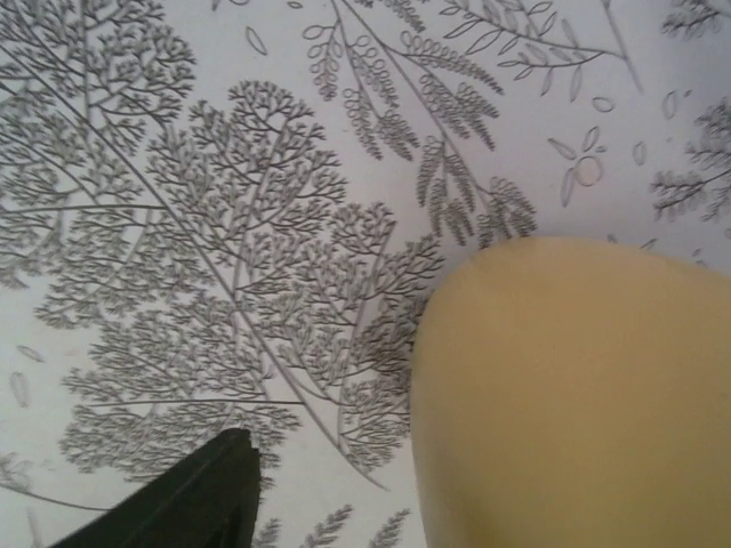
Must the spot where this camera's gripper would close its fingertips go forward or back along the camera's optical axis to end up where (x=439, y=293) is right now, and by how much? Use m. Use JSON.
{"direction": "forward", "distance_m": 0.033}

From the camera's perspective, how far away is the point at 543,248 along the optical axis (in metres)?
0.125

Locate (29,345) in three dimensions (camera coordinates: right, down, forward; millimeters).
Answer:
(-80, 17, 122)

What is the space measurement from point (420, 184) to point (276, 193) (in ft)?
0.118

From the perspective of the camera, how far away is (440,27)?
0.383 ft

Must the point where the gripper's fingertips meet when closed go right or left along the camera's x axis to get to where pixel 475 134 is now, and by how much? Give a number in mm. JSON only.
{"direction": "right", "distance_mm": 19}

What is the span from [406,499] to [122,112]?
0.128 metres

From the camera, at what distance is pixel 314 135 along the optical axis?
0.391 feet

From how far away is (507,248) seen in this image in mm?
127

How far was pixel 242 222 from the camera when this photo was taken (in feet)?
0.400

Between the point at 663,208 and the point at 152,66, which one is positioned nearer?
the point at 152,66

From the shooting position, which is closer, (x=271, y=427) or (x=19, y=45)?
(x=19, y=45)

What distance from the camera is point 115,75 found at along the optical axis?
0.111 m

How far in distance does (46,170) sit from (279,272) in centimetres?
5.5

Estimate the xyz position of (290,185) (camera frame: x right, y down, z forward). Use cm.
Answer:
(-1.8, -2.1, 12.1)

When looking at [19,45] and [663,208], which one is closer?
[19,45]

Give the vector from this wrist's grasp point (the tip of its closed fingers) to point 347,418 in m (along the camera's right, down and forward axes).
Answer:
(-0.014, 0.006, 0.044)

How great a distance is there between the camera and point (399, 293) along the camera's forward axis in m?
0.132

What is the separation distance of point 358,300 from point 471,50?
0.226ft

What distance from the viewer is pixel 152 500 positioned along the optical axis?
2.83 inches

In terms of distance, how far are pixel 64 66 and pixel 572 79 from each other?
11.9 centimetres

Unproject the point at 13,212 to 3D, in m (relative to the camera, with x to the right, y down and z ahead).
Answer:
(-0.078, -0.014, 0.115)

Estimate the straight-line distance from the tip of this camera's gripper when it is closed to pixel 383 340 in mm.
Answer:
43

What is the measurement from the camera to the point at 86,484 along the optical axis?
0.133m

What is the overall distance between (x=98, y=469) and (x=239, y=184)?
0.084m
